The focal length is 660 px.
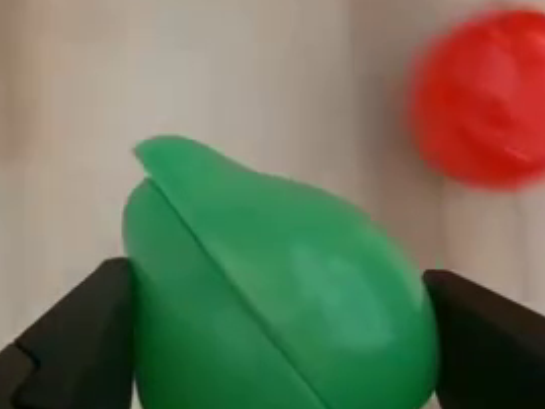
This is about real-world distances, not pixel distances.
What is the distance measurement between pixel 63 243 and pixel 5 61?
66mm

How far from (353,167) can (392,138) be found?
0.02 m

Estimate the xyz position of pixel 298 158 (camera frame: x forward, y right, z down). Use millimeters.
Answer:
(222, 8, -15)

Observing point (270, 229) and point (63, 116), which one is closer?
point (270, 229)

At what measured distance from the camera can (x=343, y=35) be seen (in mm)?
224

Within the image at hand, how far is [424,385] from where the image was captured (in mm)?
94

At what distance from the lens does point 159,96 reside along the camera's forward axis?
0.723 feet

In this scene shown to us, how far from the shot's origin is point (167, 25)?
0.726 ft

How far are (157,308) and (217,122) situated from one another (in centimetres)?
13.2

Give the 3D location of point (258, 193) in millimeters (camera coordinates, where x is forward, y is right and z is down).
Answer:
(104, -2, -2)

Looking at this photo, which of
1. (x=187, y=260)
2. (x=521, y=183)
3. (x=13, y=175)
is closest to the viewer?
(x=187, y=260)

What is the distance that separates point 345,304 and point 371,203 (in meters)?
0.14

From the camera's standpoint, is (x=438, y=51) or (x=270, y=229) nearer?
(x=270, y=229)

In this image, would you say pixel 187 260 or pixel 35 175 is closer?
pixel 187 260

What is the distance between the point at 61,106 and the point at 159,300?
0.14 meters

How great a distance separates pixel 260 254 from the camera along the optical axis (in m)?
0.09

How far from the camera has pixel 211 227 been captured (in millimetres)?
97

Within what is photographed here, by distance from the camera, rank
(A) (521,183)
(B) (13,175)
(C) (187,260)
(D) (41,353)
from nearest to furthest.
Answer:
(D) (41,353) < (C) (187,260) < (A) (521,183) < (B) (13,175)

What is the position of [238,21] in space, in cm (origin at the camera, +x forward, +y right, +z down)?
(22.3, -1.2, -6.2)

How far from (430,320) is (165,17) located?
0.524 ft

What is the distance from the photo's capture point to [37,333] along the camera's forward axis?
0.08m

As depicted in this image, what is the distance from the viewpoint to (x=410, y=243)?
0.734 feet

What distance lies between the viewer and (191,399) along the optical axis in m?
0.09
